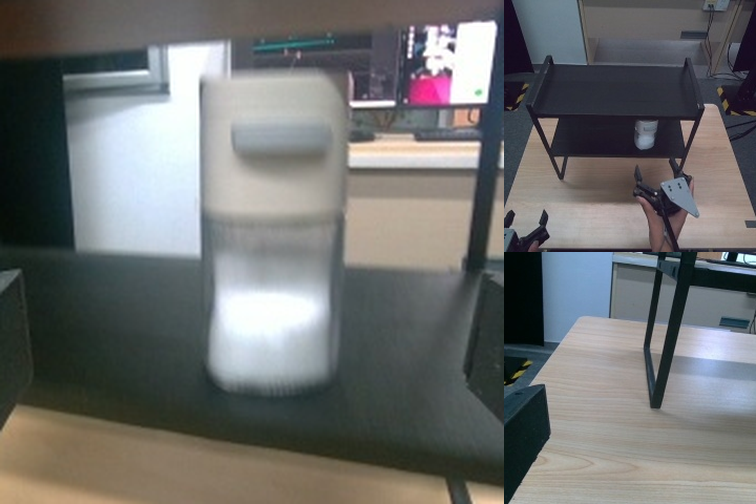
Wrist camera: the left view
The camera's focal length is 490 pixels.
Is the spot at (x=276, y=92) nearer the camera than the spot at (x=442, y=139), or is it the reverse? spot at (x=276, y=92)
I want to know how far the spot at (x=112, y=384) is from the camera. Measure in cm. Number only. 19.3
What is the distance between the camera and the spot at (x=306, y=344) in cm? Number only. 18.5
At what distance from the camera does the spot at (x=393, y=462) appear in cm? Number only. 16.4
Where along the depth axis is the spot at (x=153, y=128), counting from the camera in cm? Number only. 157.3
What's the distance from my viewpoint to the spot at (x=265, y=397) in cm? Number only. 18.6
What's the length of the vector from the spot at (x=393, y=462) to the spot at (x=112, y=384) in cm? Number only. 10.8
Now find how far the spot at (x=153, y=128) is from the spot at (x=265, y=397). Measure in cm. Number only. 149.8
